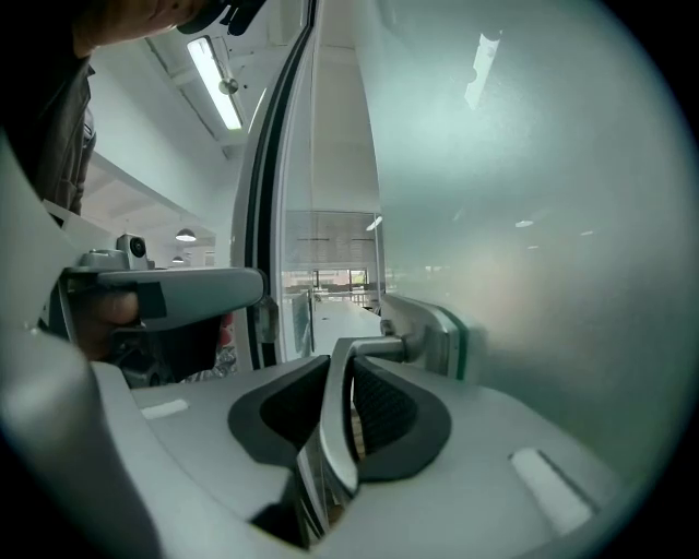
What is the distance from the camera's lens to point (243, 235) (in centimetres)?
22.4

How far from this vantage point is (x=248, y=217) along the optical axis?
0.749 ft

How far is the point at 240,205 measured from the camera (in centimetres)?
22.1

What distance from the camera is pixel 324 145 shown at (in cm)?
263.1

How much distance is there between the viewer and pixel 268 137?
0.235 meters

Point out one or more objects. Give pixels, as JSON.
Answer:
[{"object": "lever", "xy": [377, 348]}]

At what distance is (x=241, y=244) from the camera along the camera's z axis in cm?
22.4

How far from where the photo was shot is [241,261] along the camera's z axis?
22.2 cm
